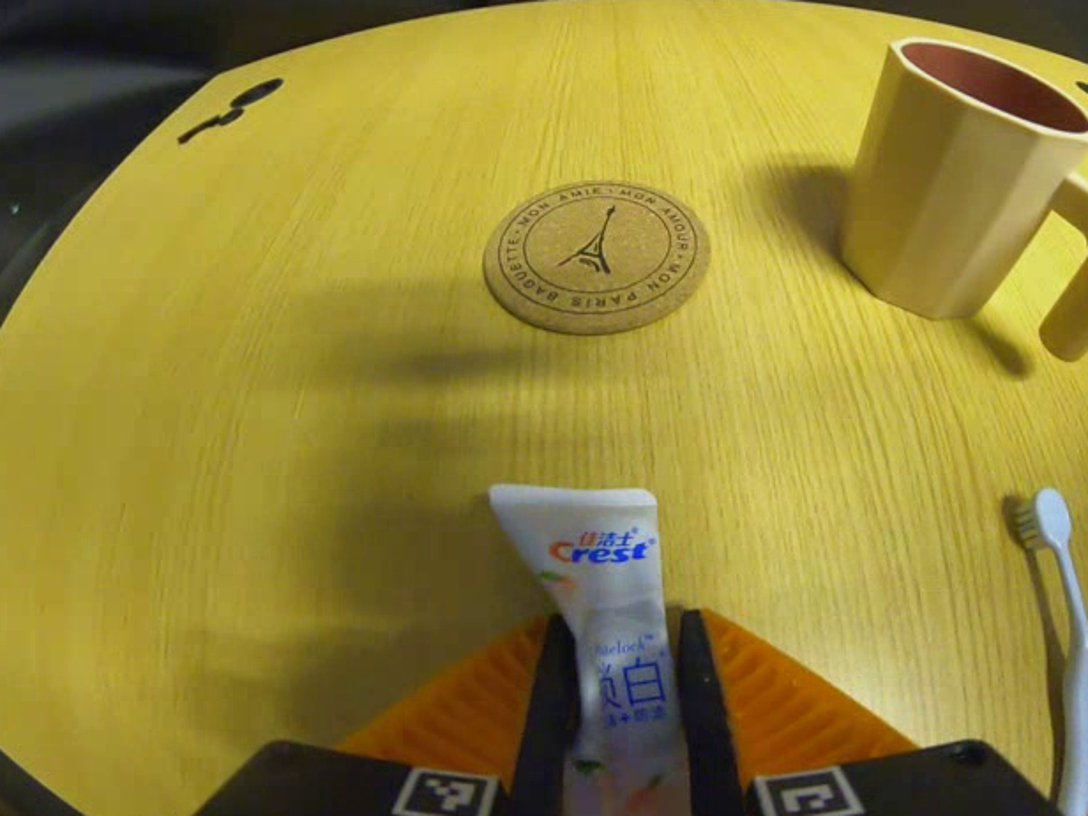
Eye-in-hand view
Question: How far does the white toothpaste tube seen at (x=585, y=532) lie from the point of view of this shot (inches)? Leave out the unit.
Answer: 5.1

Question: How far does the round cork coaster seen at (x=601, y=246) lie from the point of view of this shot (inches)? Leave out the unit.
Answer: 8.7

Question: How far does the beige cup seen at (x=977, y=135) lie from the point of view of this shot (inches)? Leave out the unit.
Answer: 5.0

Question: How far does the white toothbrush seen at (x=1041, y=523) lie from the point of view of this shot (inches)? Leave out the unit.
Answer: 5.5

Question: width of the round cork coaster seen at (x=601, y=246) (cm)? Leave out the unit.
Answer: 8.9

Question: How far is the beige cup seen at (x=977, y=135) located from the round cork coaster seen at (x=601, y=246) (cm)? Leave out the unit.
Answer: 14.8

